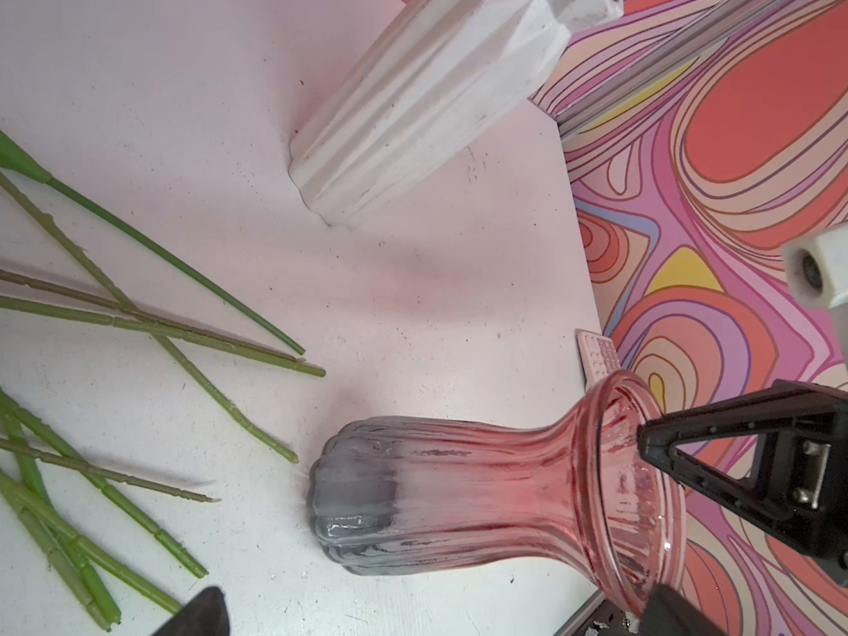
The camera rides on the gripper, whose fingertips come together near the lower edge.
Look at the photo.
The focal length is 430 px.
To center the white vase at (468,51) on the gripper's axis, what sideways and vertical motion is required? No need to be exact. 2 centimeters right / 13 centimeters up
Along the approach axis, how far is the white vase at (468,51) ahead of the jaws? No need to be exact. 22 centimeters
